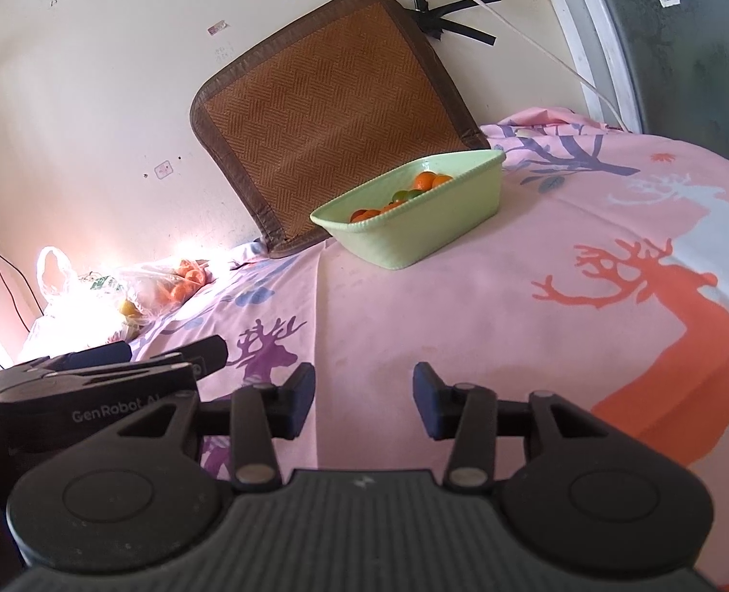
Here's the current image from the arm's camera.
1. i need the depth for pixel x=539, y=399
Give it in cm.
8.4 centimeters
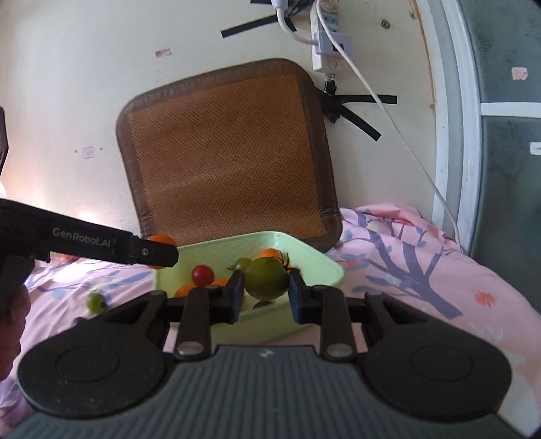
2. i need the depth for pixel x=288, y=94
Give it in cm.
39.8 centimeters
